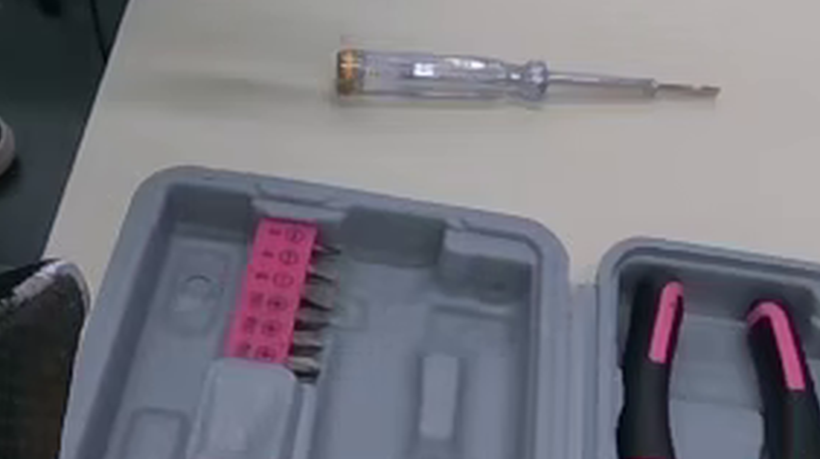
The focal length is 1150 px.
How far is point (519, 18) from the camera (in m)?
0.389
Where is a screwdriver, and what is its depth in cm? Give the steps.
Pixel: (364, 71)
Endpoints: (335, 71), (707, 85)
Apparent size = √((707 - 335)² + (85 - 71)²) = 372 px
True size ≈ 12.1 cm
Distance from the camera = focal length · true size / apparent size = 1150 · 12.1 / 372 = 37.4 cm
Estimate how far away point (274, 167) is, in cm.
34.2
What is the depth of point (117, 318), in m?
0.279
